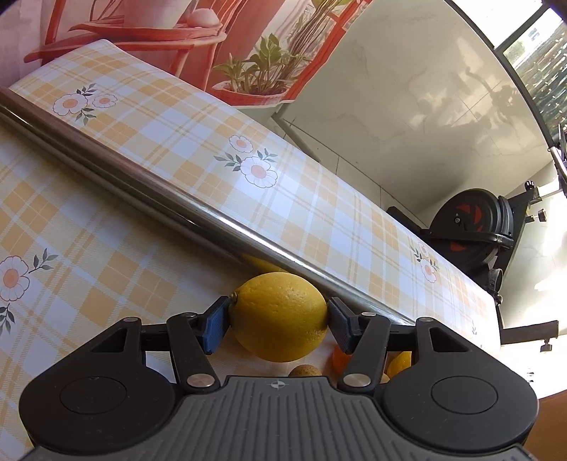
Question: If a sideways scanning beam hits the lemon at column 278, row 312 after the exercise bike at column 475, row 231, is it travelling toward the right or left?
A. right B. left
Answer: B. left

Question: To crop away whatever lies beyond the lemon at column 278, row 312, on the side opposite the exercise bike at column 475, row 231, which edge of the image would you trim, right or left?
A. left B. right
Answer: A. left

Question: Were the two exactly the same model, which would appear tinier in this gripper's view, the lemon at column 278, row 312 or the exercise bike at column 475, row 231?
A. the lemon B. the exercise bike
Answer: B. the exercise bike

